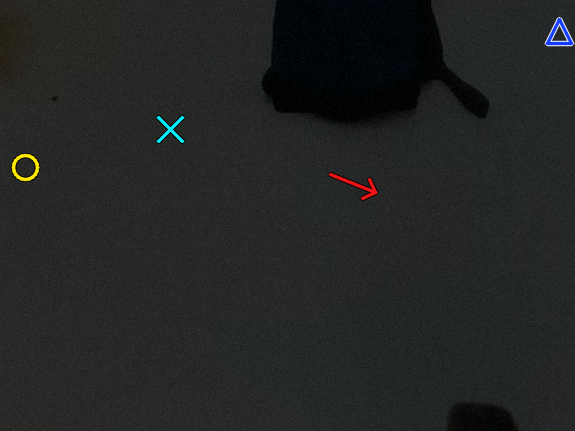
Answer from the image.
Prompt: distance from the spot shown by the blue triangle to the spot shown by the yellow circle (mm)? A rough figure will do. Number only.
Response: 338

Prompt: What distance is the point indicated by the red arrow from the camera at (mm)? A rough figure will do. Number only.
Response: 556

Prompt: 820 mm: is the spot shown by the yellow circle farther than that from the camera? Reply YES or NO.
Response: NO.

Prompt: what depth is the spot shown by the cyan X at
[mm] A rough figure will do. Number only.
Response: 584

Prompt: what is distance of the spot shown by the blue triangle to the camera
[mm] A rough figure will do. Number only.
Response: 618

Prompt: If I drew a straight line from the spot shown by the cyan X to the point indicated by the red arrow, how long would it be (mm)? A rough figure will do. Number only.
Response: 128

